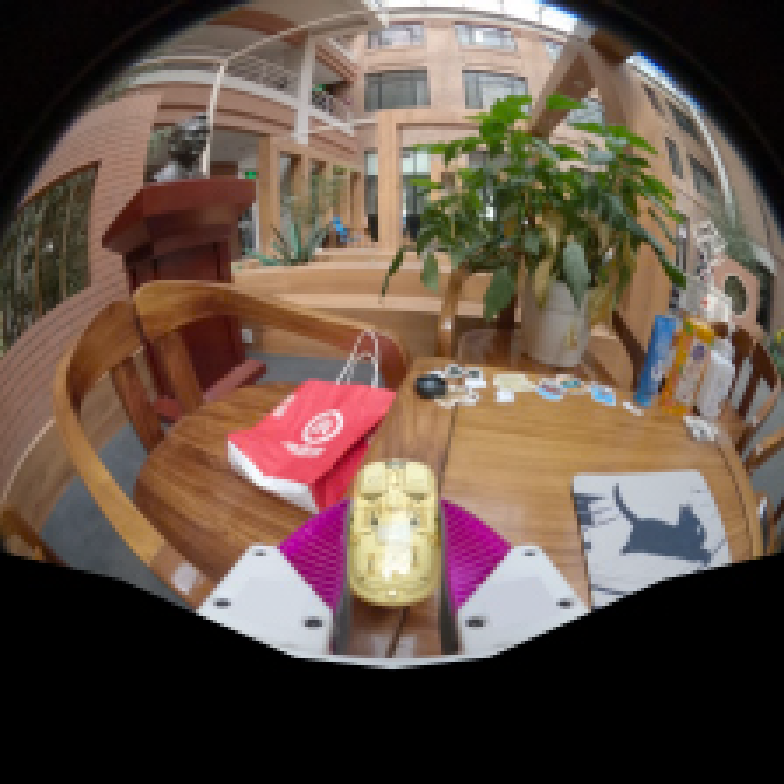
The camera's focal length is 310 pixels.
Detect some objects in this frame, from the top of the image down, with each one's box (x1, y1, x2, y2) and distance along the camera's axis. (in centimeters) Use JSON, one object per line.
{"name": "dark red wooden pedestal", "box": [102, 178, 266, 420], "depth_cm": 80.8}
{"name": "wooden chair", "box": [438, 270, 648, 388], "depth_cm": 102.9}
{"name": "red paper bag", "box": [228, 336, 396, 514], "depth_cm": 52.1}
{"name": "black computer mouse", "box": [416, 374, 448, 399], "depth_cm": 41.8}
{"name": "sticker", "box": [494, 374, 536, 392], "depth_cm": 46.0}
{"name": "sticker", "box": [556, 374, 588, 396], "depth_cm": 45.0}
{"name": "sticker", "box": [536, 378, 564, 402], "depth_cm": 45.0}
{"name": "sticker", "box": [592, 385, 616, 406], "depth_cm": 43.2}

